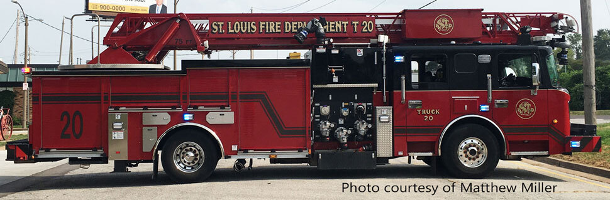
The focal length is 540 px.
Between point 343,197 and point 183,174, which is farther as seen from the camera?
point 183,174

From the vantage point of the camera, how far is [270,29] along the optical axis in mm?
11188

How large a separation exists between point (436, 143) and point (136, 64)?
609 centimetres

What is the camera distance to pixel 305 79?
1050 cm

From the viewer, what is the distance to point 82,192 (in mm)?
9523

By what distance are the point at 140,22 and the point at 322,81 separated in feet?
13.3

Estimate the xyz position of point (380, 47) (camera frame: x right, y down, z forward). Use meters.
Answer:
(1.54, -1.06, 10.89)

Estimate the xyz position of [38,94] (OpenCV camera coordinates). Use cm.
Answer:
(-505, -11, 1016)

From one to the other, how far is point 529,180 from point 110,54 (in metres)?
8.70

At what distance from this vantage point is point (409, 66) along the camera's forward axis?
10.7 meters

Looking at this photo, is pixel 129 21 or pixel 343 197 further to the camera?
pixel 129 21

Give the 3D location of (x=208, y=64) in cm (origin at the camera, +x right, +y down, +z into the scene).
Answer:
(-186, -68, 1037)

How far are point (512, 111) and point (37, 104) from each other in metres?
9.19

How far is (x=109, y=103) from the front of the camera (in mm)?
10242

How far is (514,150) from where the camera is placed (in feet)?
35.3

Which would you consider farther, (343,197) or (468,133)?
(468,133)

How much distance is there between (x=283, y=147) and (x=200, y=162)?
1625 mm

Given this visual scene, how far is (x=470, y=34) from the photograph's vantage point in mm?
11117

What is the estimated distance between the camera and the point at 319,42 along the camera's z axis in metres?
10.8

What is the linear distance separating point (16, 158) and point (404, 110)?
7.47 m

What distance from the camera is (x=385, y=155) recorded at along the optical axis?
10.6 meters
